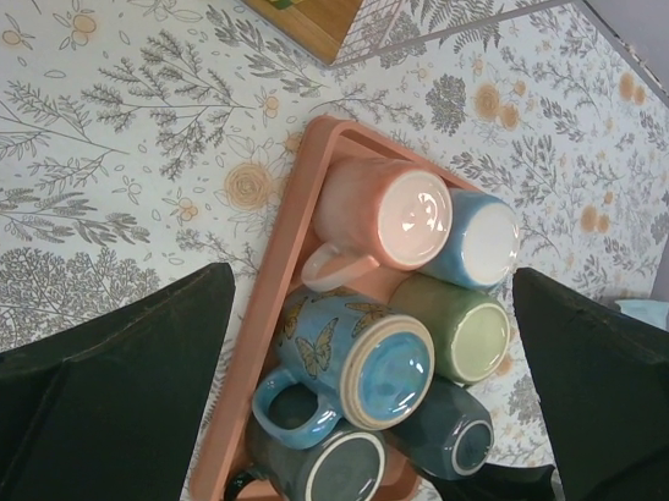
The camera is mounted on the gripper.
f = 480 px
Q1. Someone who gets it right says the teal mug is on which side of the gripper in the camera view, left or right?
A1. right

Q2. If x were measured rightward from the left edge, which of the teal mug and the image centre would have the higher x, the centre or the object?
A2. the object

